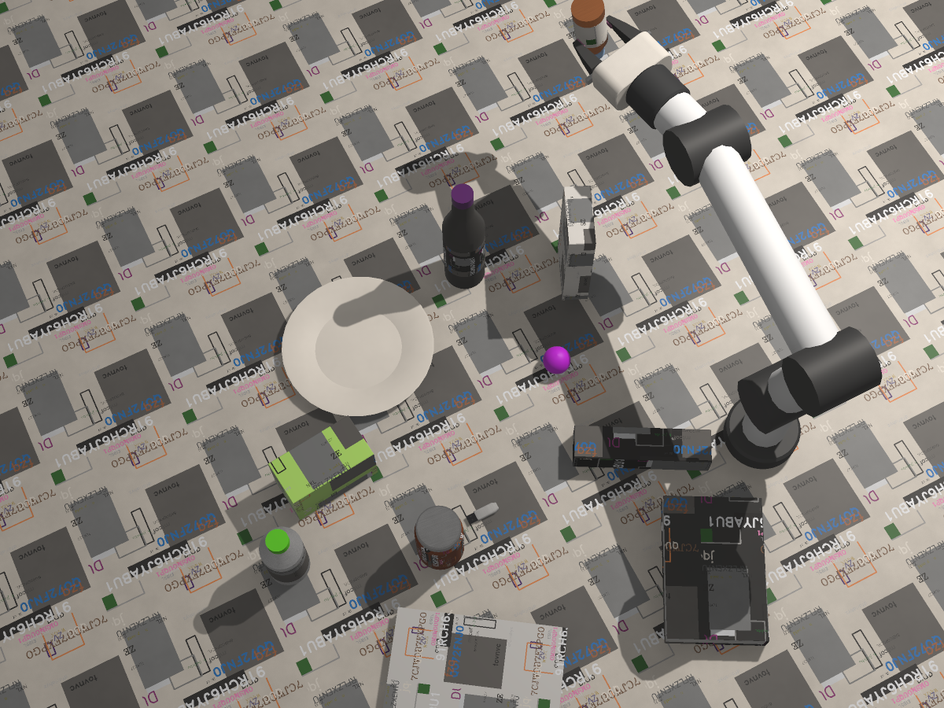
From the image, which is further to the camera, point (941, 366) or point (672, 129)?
point (941, 366)

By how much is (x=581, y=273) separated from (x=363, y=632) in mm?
581

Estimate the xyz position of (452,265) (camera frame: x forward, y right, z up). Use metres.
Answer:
(2.019, -0.028, 0.127)

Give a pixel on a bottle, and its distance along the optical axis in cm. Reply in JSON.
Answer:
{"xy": [463, 240], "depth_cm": 194.5}

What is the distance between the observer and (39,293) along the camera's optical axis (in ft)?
6.833

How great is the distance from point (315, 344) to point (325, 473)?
234mm

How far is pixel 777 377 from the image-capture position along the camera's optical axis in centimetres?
176.5

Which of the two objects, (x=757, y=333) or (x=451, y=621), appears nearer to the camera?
(x=451, y=621)

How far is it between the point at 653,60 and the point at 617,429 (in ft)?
1.646

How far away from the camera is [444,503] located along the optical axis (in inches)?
76.81

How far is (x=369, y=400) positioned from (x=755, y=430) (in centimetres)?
53.8

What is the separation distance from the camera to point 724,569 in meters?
1.879

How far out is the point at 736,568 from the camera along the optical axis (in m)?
1.880

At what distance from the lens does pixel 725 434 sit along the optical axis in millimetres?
1964

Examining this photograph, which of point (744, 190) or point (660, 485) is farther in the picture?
point (660, 485)

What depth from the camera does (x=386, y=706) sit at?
1.825 m

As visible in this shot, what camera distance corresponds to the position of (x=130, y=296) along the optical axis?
208.0 cm

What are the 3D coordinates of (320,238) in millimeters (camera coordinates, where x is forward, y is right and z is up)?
(2114, -227, 173)
